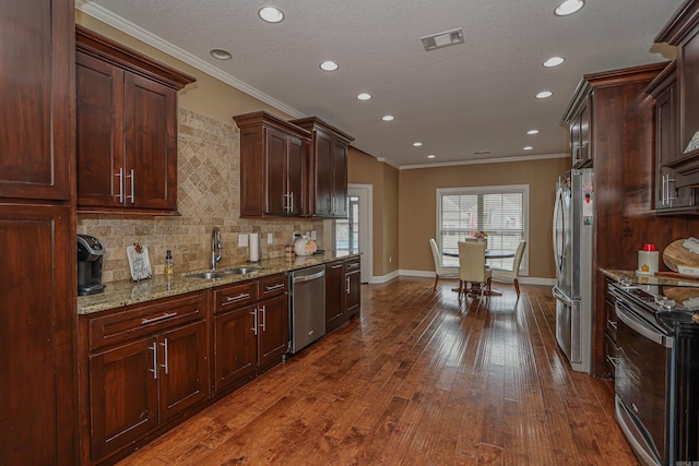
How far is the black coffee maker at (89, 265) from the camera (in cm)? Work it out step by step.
Opposite edges: (90, 235), (91, 294)
Actual size ≈ 33.9 cm
Size in pixels = √((91 − 90)² + (294 − 235)²) = 59 px
Focal length ≈ 350 px
Depth = focal length × actual size / size in pixels = 350 × 33.9 / 59 = 201.1 cm
